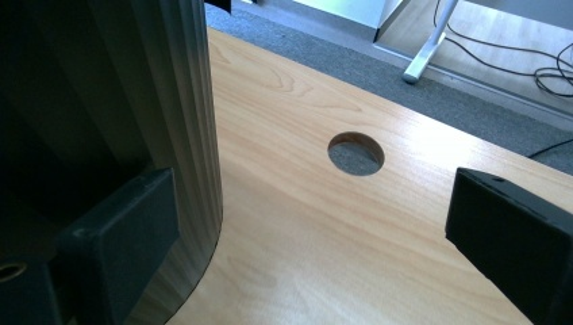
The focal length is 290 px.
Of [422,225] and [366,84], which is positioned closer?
[422,225]

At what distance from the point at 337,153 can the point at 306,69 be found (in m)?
0.119

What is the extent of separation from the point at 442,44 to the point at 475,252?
6.003ft

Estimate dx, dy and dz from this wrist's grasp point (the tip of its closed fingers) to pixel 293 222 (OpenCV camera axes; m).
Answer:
(-0.003, 0.038, 0.103)

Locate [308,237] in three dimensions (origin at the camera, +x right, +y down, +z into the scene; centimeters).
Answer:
(1.6, 5.3, 20.8)

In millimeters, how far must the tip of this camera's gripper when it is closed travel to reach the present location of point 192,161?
44

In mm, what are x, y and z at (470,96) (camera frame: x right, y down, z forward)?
(841, -296, 1327)

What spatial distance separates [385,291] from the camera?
0.189 meters

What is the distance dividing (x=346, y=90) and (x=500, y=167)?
158mm

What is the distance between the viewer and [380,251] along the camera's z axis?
0.205m

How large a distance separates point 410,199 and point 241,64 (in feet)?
0.734

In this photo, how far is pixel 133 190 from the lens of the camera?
0.073m

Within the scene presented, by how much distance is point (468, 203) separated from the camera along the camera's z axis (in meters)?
0.081

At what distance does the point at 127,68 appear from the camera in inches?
2.70

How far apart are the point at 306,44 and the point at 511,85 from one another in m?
1.012

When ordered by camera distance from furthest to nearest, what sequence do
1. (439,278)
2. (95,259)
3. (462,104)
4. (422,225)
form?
1. (462,104)
2. (422,225)
3. (439,278)
4. (95,259)

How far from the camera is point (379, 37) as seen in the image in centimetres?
154.3

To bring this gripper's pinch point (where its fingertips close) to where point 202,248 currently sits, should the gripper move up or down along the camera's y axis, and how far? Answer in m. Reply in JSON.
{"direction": "down", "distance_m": 0.043}

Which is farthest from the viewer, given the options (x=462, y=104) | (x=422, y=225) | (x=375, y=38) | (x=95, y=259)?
(x=375, y=38)

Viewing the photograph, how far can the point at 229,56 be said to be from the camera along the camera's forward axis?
335 millimetres

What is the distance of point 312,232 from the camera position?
211mm

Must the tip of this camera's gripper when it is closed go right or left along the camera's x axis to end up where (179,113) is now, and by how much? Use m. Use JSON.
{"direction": "left", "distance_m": 0.042}

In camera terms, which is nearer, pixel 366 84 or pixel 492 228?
pixel 492 228

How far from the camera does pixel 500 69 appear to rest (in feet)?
4.828

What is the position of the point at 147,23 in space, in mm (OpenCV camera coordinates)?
(-32, -32, 68)

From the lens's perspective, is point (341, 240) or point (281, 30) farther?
point (281, 30)

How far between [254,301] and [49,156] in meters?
0.150
